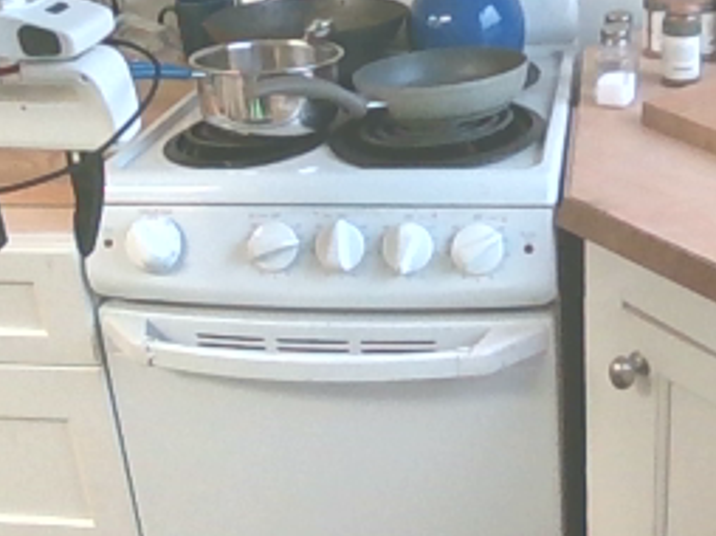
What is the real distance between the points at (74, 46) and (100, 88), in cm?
3.6
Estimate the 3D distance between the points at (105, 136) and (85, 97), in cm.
3.3
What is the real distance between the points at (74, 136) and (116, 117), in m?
0.040
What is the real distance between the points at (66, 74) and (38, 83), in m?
0.033
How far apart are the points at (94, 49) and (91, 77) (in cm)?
2.9
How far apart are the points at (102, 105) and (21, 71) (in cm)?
6.9
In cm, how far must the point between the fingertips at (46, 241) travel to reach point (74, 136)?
12.4
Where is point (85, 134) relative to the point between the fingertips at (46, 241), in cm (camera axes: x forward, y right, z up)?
-8.0, 5.7, 8.8
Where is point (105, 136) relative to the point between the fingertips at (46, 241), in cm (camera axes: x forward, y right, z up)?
-8.4, 7.3, 8.5
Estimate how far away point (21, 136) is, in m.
0.854
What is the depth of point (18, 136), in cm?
85.5
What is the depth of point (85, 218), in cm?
88.0
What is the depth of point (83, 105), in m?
0.827
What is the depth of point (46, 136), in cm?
84.7
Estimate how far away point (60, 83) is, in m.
0.827
